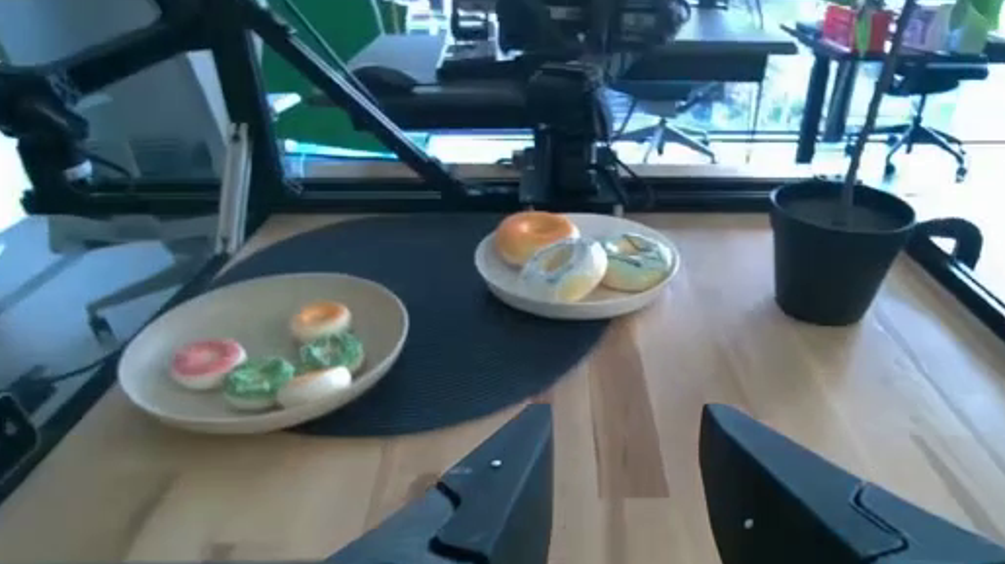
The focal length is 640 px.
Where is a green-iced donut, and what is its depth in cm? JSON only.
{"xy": [334, 350], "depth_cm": 47.1}
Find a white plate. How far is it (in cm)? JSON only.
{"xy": [246, 311], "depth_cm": 51.7}
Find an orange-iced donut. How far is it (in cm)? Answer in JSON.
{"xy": [533, 229], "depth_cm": 62.5}
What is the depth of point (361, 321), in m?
0.517
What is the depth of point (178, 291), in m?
0.580
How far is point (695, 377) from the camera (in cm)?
49.6
